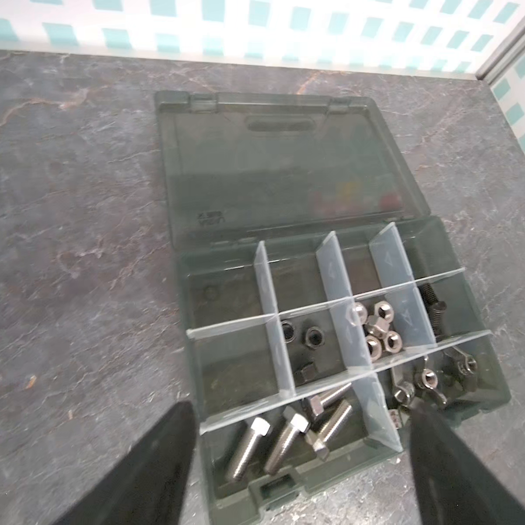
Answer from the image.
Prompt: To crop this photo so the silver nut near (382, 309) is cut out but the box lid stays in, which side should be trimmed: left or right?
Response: right

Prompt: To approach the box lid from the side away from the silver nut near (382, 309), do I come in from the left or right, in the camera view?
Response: left

